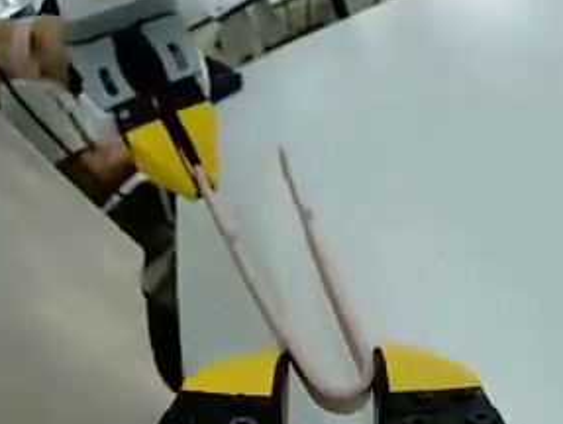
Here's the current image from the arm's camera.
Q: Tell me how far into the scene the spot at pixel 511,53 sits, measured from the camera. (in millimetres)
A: 446 millimetres
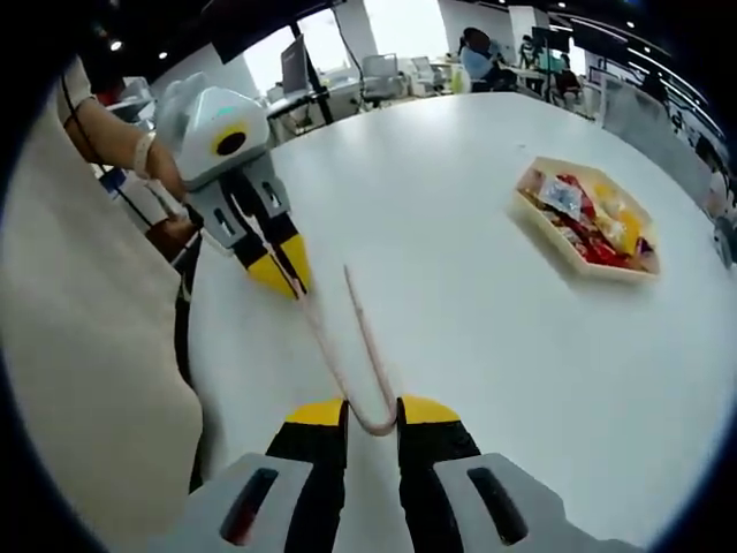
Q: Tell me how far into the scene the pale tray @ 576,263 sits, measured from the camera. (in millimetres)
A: 160 millimetres
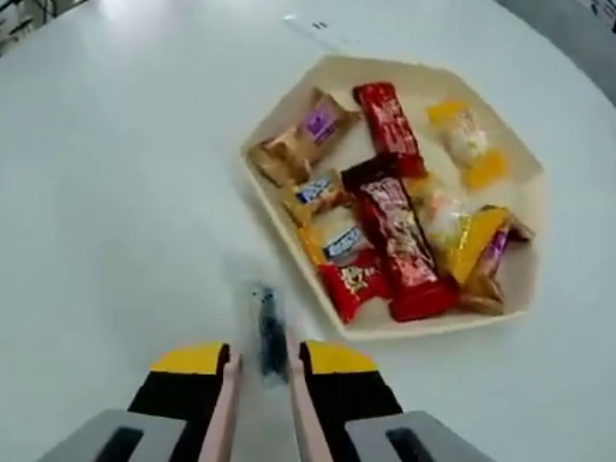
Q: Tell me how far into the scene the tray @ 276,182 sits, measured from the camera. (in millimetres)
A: 165 millimetres
